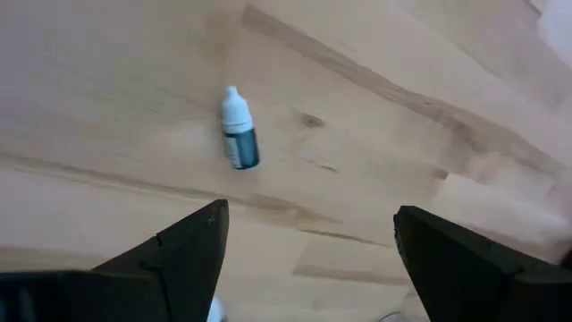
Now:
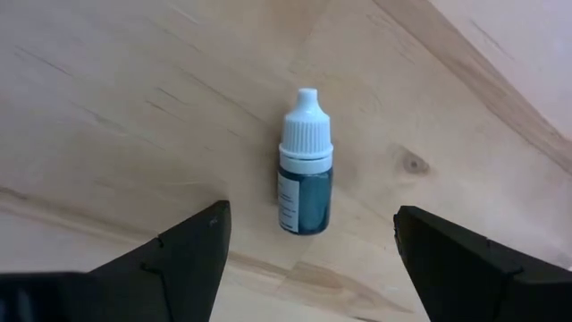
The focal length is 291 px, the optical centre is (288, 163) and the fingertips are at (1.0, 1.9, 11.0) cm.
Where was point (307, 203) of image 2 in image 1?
[243, 150]
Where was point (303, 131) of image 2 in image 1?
[232, 110]
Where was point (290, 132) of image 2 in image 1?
[225, 111]
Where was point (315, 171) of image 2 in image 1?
[243, 130]
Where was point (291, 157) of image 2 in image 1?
[228, 125]
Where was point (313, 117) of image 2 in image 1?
[236, 102]
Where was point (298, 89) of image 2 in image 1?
[225, 86]
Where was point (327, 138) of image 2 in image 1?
[247, 112]
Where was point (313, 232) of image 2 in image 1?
[250, 166]
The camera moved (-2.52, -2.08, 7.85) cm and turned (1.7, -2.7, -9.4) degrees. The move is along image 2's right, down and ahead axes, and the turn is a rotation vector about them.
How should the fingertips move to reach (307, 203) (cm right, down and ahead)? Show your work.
Match in image 1: (243, 150)
Lens distortion: small
Corrected for the turn = (243, 150) rotated by (-1.7, 2.7, 9.4) degrees = (259, 153)
Parallax in y = 153 − 203 = -50 px
Pixels from centre = 153 − 163 = -10 px
Depth = (focal length × move down − pixels from centre × move ahead) / parallax = (291 × (-2.08) − (-10) × 7.85) / (-50) = (-605.28 − (-78.5)) / (-50) = -526.78 / (-50) = 10.5 cm
Right of the camera = (x − centre x) × depth / focal length = (307 − 288) × 10.5 / 291 = 0.7 cm
Down from the camera = (y − centre y) × depth / focal length = (203 − 163) × 10.5 / 291 = 1.4 cm
Offset = (right, down, depth) − fingertips = (0.7, 1.4, 10.5) − (1.0, 1.9, 11.0) = (-0.3, -0.5, -0.5) cm
Would the fingertips close on that exact spot? yes
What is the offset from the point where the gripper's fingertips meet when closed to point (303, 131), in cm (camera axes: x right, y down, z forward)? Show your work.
Match in image 1: (232, 110)
Lens distortion: small
Corrected for the turn = (232, 110) rotated by (-1.7, 2.7, 9.4) degrees = (255, 112)
Parallax in x = 255 − 303 = -48 px
Pixels from centre = 255 − 288 = -33 px
Depth = (focal length × move right − pixels from centre × move ahead) / parallax = (291 × (-2.52) − (-33) × 7.85) / (-48) = (-733.32 − (-259.05)) / (-48) = -474.27 / (-48) = 9.9 cm
Right of the camera = (x − centre x) × depth / focal length = (303 − 288) × 9.9 / 291 = 0.5 cm
Down from the camera = (y − centre y) × depth / focal length = (131 − 163) × 9.9 / 291 = -1.1 cm
Offset = (right, down, depth) − fingertips = (0.5, -1.1, 9.9) − (1.0, 1.9, 11.0) = (-0.5, -3.0, -1.1) cm
Would the fingertips close on that exact spot? no
